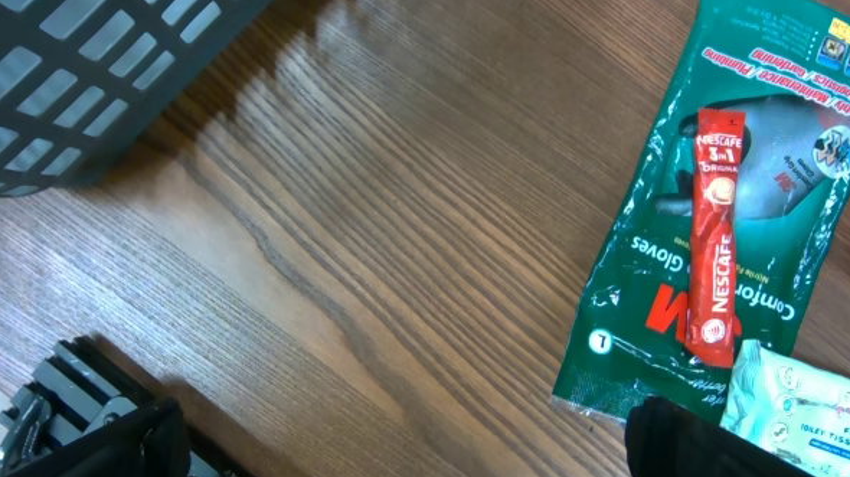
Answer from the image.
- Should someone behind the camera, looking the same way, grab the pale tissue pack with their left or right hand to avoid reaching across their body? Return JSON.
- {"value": "right"}
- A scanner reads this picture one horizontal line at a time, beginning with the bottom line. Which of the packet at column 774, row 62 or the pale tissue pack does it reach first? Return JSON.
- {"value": "the pale tissue pack"}
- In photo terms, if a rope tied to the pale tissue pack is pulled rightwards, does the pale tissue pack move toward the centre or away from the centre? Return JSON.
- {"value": "away from the centre"}
